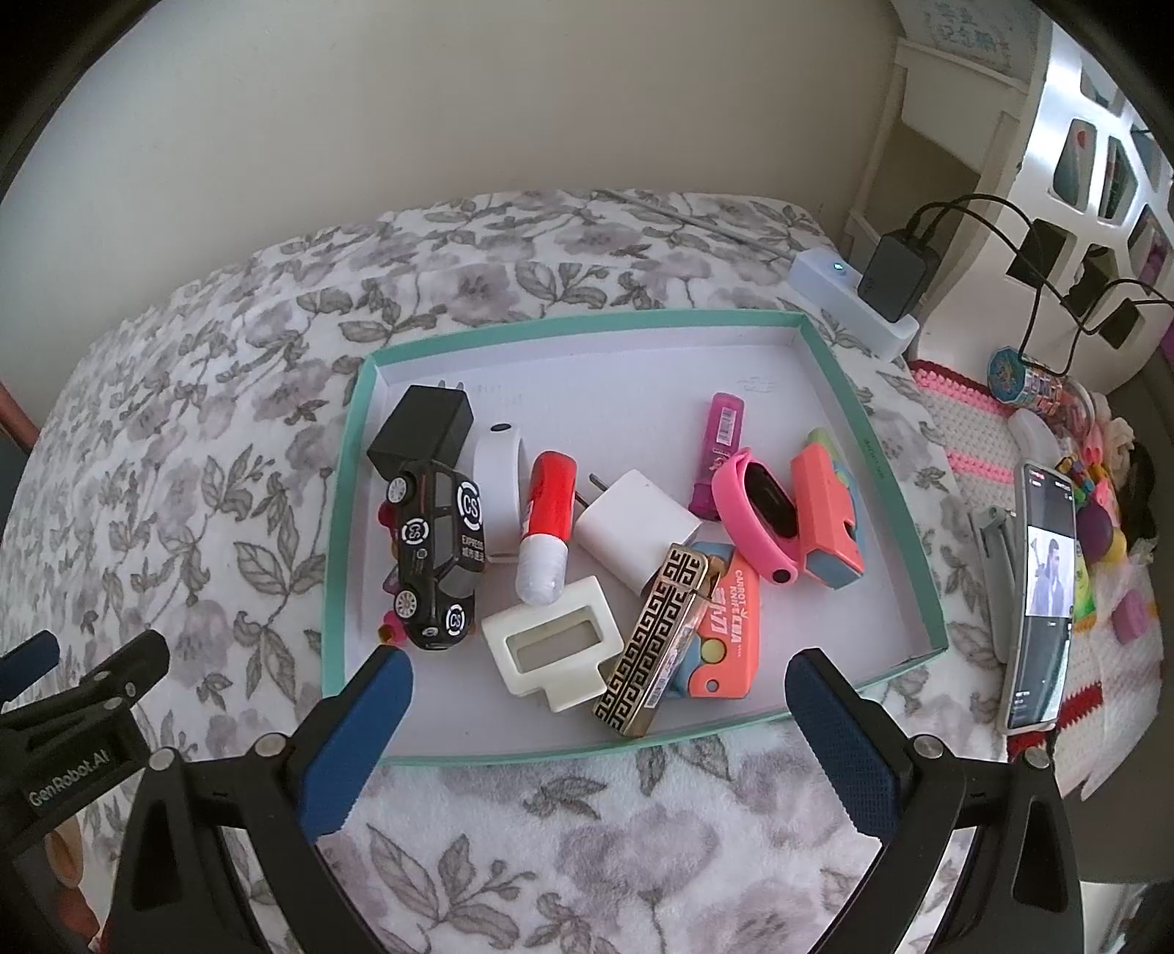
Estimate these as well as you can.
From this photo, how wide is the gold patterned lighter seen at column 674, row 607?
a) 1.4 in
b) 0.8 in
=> b
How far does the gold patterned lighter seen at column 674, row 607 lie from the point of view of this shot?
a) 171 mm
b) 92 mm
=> a
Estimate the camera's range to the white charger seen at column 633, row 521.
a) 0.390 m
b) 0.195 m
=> b
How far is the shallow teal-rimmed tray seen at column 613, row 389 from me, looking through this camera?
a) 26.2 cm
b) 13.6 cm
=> a
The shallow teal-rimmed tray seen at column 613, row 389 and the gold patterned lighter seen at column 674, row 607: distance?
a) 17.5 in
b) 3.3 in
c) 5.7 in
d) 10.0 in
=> c
